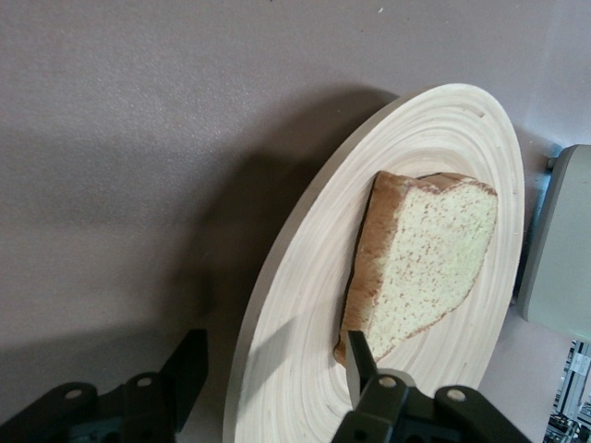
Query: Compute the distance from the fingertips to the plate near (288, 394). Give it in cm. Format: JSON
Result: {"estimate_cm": 2.1}
